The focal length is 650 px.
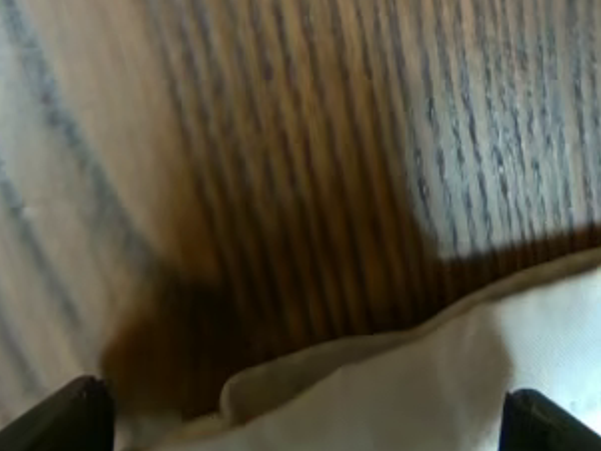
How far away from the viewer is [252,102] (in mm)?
89

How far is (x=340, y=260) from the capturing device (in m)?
0.10

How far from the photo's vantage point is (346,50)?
0.09 m

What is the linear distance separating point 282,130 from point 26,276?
0.04 metres

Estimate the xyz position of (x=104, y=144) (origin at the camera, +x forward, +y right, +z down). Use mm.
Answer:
(89, -27, -11)

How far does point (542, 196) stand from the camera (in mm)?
99

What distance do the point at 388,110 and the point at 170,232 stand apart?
36 millimetres

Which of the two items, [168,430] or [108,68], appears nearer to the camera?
[108,68]

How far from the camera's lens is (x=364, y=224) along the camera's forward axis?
97 millimetres

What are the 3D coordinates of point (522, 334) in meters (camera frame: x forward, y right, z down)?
(0.103, 0.035, 0.017)

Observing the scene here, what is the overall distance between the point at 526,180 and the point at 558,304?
21 mm

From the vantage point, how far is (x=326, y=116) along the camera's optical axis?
0.09 metres

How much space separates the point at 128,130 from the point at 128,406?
0.146ft

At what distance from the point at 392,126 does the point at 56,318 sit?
0.06 m

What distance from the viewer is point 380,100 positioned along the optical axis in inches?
3.57

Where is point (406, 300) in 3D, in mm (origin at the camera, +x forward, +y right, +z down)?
(103, 17, 12)

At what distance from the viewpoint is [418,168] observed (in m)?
0.10

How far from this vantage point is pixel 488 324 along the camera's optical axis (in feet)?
0.33

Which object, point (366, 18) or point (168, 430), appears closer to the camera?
point (366, 18)
